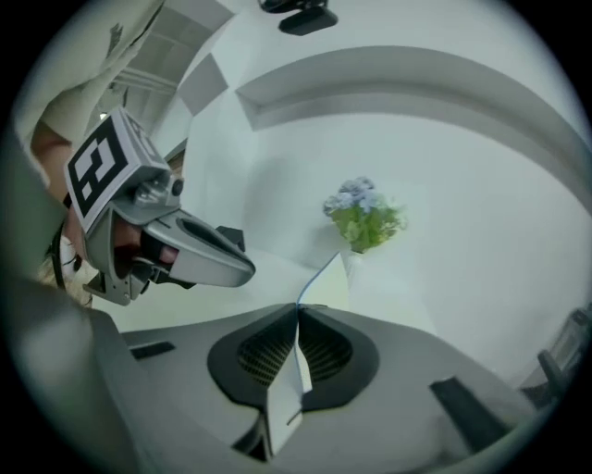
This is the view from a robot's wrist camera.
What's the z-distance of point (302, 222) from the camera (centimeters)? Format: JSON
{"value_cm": 50.7}
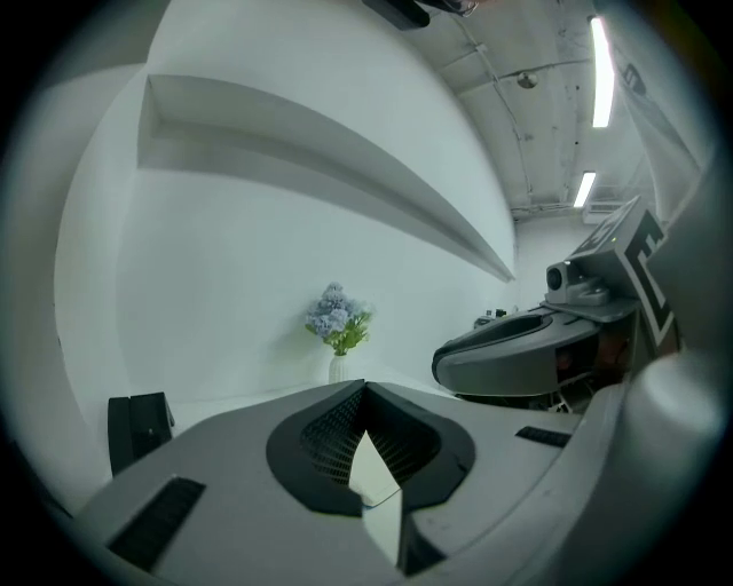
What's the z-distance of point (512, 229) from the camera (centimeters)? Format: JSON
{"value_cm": 295.9}
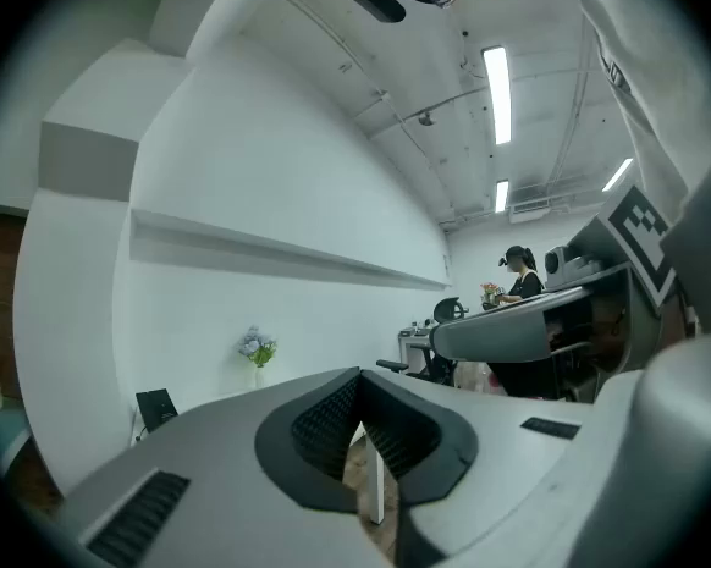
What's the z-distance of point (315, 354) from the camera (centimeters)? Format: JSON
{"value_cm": 111.6}
